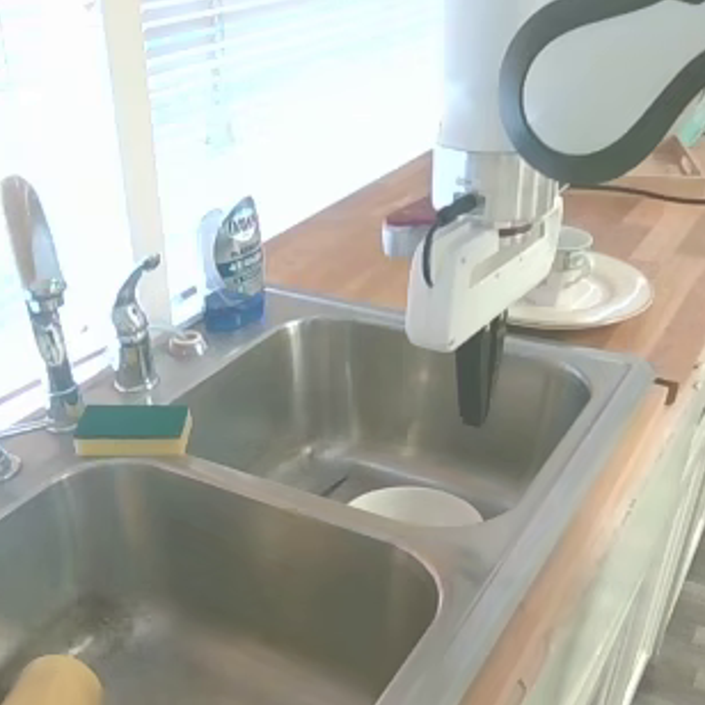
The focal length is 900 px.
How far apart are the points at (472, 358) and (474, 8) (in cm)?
24.8
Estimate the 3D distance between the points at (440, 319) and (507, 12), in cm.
19.3
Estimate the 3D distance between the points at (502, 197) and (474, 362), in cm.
13.7
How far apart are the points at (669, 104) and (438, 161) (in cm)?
19.3
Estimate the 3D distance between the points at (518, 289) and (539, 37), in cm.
24.2
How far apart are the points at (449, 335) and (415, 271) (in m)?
0.05
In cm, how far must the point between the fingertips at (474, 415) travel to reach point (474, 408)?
1.5
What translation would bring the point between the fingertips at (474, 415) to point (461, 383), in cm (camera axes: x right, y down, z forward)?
-1.5, -2.5, -2.2
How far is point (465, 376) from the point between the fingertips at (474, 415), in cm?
4.3
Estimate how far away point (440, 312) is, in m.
0.61
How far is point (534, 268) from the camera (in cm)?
72.3
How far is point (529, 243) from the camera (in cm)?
70.8
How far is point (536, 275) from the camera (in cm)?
73.1
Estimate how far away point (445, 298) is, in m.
0.61
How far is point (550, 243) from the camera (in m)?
0.74
